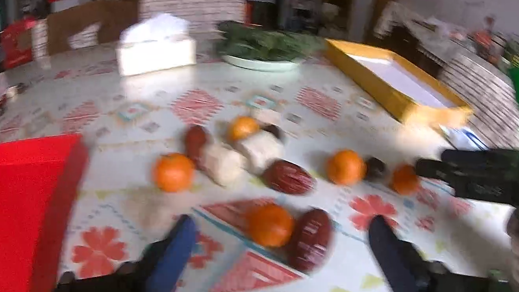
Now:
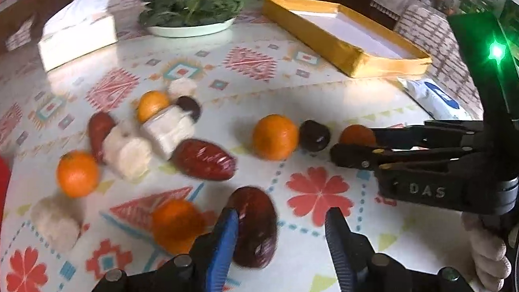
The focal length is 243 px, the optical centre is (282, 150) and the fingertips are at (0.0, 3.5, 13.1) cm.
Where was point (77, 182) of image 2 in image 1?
[178, 179]
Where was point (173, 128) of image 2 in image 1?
[267, 149]
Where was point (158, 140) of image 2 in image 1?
[255, 157]
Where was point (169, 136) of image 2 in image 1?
[264, 156]
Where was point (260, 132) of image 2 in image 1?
[334, 163]
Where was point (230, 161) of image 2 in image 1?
[311, 181]
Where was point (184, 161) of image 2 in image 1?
[274, 177]
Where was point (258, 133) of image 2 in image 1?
[332, 163]
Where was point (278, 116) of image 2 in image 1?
[350, 151]
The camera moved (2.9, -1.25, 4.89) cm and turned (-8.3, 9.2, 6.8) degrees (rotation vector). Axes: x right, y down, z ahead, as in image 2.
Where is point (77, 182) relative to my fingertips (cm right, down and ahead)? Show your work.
Same point in image 1: (178, 179)
Lens distortion: too large to triangulate
Estimated depth: about 12.3 cm
Right of the camera: about -14.2 cm
Down from the camera: about 2.2 cm
From the fingertips = (right, down, depth) - fingertips = (-14.2, 2.2, 12.3) - (0.0, 3.5, 13.1) = (-14.2, -1.3, -0.8) cm
If I closed now, would that point be between the fingertips? no
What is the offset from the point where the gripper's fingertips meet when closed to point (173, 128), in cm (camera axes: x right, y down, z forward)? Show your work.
Same point in image 1: (267, 149)
Lens distortion: too large to triangulate
Estimated depth: about 16.3 cm
Right of the camera: about -7.8 cm
Down from the camera: about -1.6 cm
From the fingertips = (right, down, depth) - fingertips = (-7.8, -1.6, 16.3) - (0.0, 3.5, 13.1) = (-7.8, -5.1, 3.2) cm
If I closed now, would that point be between the fingertips? no
